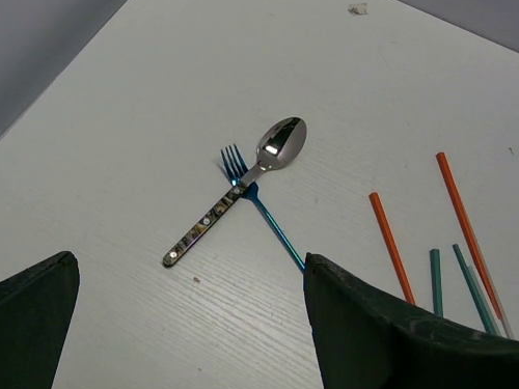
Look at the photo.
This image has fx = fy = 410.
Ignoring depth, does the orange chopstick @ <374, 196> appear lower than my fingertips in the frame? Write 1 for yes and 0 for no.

0.

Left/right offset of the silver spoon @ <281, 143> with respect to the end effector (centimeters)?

I'd say 8.5 cm to the right.

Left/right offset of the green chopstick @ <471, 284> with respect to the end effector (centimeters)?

I'd say 27.5 cm to the right.

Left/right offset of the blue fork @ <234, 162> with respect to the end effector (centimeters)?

I'd say 3.5 cm to the right.

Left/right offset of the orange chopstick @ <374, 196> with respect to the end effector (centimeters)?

I'd say 18.5 cm to the right.

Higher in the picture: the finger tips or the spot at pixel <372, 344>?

The finger tips are higher in the picture.

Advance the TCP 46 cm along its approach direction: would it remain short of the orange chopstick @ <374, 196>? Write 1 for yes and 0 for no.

0

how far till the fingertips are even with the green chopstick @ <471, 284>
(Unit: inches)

The green chopstick @ <471, 284> is 4.9 in ahead.

